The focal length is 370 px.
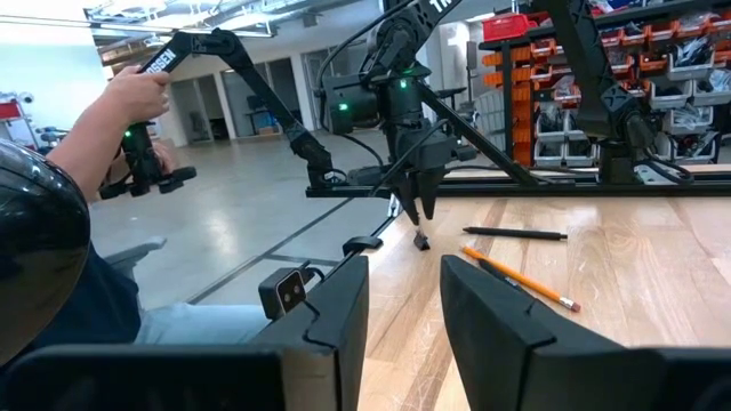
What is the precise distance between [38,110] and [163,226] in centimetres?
228.4

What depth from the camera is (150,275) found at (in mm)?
2497

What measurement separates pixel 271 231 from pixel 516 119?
78.24 inches

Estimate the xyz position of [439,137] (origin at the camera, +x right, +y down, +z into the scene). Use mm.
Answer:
(94, -91, 481)

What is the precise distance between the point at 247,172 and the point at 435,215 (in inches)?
191.69

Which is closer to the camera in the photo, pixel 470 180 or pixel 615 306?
pixel 615 306

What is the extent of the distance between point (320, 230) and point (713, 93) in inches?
94.75

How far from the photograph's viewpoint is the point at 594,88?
556mm

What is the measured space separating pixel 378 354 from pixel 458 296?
283 mm

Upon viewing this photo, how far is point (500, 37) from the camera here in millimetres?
2171

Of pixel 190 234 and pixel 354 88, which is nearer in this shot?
pixel 354 88

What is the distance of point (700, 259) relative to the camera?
1.327ft

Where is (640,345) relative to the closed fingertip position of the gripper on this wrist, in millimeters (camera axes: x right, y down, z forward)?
(218, 97, 196)

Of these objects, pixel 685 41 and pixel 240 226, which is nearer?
pixel 685 41

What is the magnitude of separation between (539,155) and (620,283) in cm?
192.4

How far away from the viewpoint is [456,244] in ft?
1.753

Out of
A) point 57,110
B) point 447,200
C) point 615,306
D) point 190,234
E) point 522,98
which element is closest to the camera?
point 615,306

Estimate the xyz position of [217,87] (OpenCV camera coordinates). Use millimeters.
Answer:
(-2074, -1664, 5083)

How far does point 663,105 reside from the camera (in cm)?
176.6

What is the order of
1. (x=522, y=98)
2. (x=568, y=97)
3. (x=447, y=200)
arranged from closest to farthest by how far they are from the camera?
(x=447, y=200), (x=568, y=97), (x=522, y=98)

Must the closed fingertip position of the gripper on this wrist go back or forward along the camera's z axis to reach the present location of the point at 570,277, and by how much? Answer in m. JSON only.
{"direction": "forward", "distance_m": 0.302}

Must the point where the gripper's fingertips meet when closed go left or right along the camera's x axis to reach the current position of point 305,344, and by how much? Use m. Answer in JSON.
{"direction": "left", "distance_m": 0.020}

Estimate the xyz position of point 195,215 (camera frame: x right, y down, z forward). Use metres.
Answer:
(-1.713, 0.080, 3.671)

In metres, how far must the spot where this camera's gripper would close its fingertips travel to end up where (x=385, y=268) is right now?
0.398

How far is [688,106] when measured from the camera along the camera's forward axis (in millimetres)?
1713

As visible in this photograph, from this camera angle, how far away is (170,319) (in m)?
0.637

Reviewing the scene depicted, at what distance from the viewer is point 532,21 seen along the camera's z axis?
7.189ft
